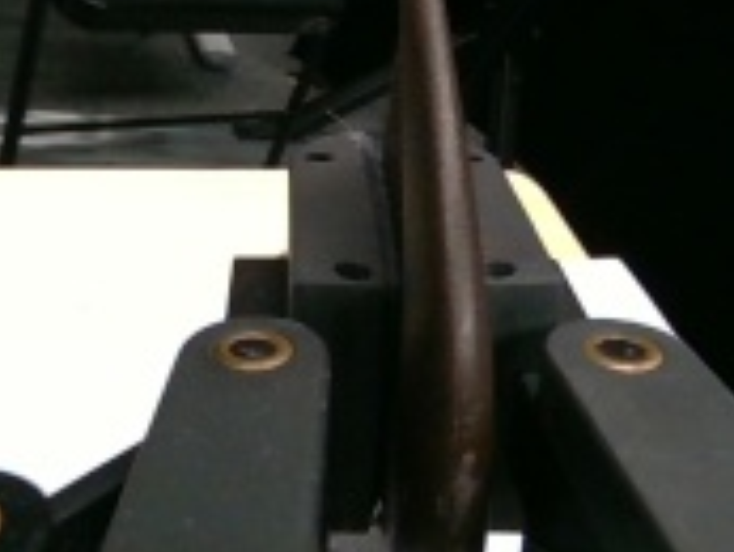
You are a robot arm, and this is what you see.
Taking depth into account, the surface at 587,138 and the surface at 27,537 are 4.9 ft apart.
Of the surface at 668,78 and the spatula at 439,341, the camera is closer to the spatula at 439,341.
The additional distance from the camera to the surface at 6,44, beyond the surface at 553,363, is 4.4 ft.
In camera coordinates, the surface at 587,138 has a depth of 4.8 ft.
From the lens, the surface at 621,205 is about 4.7 ft away.
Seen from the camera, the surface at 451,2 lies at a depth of 5.0 ft.
